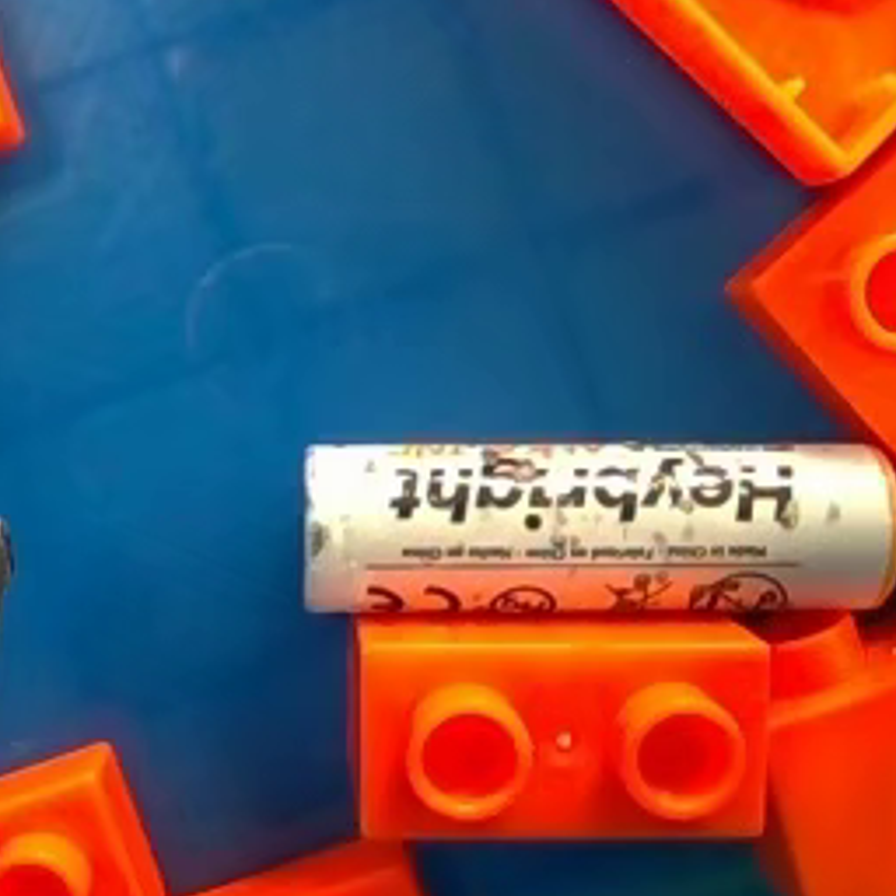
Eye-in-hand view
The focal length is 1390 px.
**How long is the small orange brick in reality?**
1.3 inches

**Can you estimate how wide the small orange brick actually is?**
0.7 inches

**What depth does the camera see the small orange brick at?**
4.5 inches

